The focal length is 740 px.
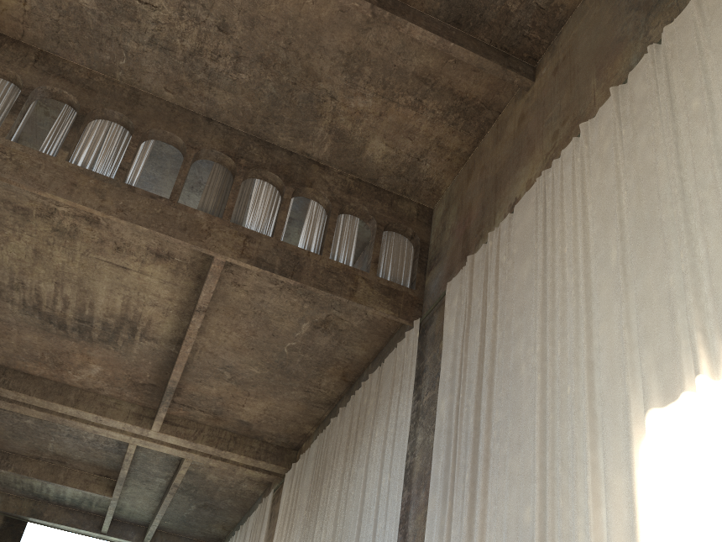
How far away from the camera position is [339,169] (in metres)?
14.0

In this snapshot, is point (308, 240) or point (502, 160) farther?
point (308, 240)

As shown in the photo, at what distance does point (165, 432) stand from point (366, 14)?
10.8 m

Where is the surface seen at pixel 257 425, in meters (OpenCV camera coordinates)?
(-2.52, 3.73, 17.61)

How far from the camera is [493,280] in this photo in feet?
32.3

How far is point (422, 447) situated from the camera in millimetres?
10591

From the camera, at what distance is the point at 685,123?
702 centimetres

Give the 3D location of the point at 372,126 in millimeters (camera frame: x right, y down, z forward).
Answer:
(199, -2441, 13157)

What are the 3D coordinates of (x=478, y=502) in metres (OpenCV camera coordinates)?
(1.30, 2.55, 7.88)

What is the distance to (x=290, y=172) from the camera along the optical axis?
13.5 m

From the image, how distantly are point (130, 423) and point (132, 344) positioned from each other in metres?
2.79

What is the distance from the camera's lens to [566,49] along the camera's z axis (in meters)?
10.9

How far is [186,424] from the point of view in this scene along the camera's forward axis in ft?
58.2

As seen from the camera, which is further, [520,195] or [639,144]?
[520,195]

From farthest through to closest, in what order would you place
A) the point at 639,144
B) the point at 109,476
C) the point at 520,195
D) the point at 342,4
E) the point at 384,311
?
the point at 109,476 → the point at 384,311 → the point at 342,4 → the point at 520,195 → the point at 639,144

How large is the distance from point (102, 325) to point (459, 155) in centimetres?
782

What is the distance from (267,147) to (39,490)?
51.6ft

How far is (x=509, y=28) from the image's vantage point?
37.6 ft

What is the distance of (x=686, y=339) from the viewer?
5.79 m

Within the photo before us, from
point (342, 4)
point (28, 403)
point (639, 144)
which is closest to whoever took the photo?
point (639, 144)

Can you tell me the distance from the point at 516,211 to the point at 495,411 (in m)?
2.92

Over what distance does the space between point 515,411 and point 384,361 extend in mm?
5532

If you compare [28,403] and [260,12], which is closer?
[260,12]
